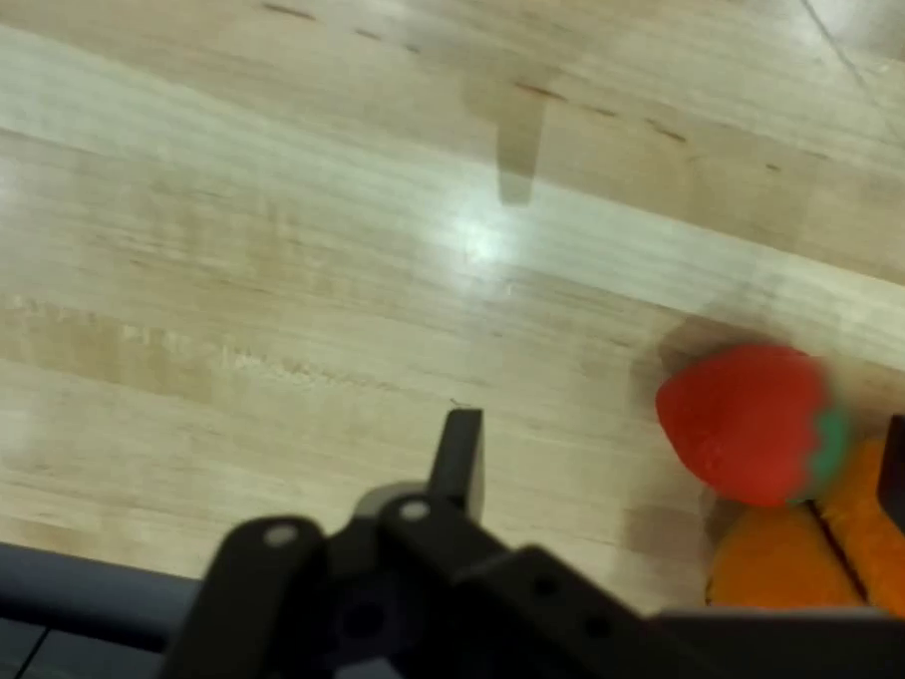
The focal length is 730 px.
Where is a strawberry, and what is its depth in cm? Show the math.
Position in the image: (745, 425)
Edge pixels: (717, 350), (799, 502)
Apparent span = √((799 − 717)² + (502 − 350)²) = 173 px
Real span ≈ 4.8 cm
Distance = focal length × real span / apparent span = 730 × 4.8 / 173 = 20.3 cm
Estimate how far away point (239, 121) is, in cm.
18.3
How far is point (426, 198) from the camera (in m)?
0.20
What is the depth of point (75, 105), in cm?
18.1
